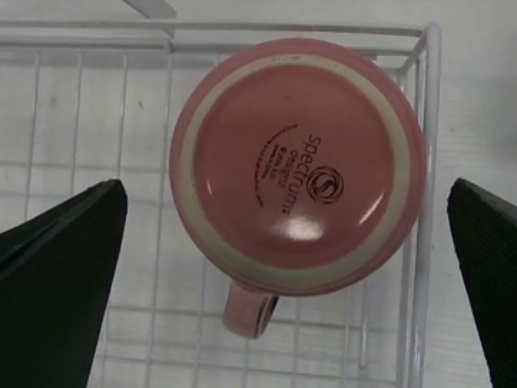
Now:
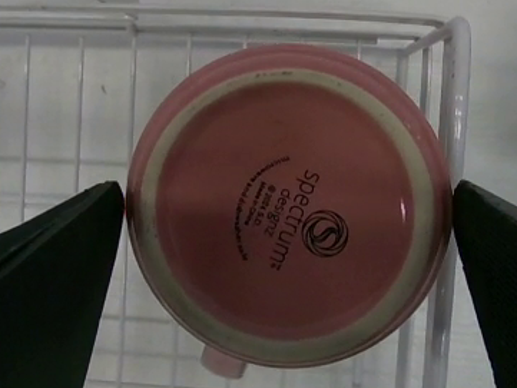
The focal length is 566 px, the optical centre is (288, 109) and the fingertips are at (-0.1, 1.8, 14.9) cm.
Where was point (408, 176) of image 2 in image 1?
[390, 140]
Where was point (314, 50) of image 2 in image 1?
[317, 42]
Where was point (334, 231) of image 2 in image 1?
[332, 183]
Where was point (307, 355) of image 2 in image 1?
[311, 283]
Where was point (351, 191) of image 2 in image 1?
[346, 152]
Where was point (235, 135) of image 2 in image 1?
[254, 106]
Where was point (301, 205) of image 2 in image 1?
[306, 162]
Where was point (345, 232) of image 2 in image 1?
[341, 184]
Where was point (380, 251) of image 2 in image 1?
[368, 199]
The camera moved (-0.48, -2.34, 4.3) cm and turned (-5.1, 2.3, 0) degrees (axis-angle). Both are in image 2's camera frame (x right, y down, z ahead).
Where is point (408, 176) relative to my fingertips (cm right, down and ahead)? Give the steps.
In image 1: (390, 140)
Lens distortion: small
With the camera's turn undone = (390, 140) rotated by (5.1, -2.3, 0) degrees = (367, 90)
Shift in y = 90 − 176 = -86 px
Pixels from centre = 90 − 109 = -19 px
Depth = (focal length × move down − pixels from centre × move ahead) / shift = (566 × (-2.34) − (-19) × 4.3) / (-86) = (-1324.44 − (-81.7)) / (-86) = -1242.74 / (-86) = 14.5 cm
Right of the camera = (x − centre x) × depth / focal length = (408 − 288) × 14.5 / 566 = 3.1 cm
Down from the camera = (y − centre y) × depth / focal length = (176 − 109) × 14.5 / 566 = 1.7 cm
From the fingertips = (right, down, depth) − fingertips = (3.1, 1.7, 14.5) − (-0.1, 1.8, 14.9) = (3.2, -0.1, -0.4) cm
Is that point where the fingertips would close? maybe
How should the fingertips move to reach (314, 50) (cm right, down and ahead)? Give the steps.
In image 1: (317, 42)
Lens distortion: small
With the camera's turn undone = (317, 42) rotated by (5.1, -2.3, 0) degrees = (294, -10)
Shift in y = -10 − 50 = -60 px
Pixels from centre = -10 − 109 = -119 px
Depth = (focal length × move down − pixels from centre × move ahead) / shift = (566 × (-2.34) − (-119) × 4.3) / (-60) = (-1324.44 − (-511.7)) / (-60) = -812.74 / (-60) = 13.5 cm
Right of the camera = (x − centre x) × depth / focal length = (314 − 288) × 13.5 / 566 = 0.6 cm
Down from the camera = (y − centre y) × depth / focal length = (50 − 109) × 13.5 / 566 = -1.4 cm
From the fingertips = (right, down, depth) − fingertips = (0.6, -1.4, 13.5) − (-0.1, 1.8, 14.9) = (0.7, -3.2, -1.4) cm
Is that point where the fingertips would close? no
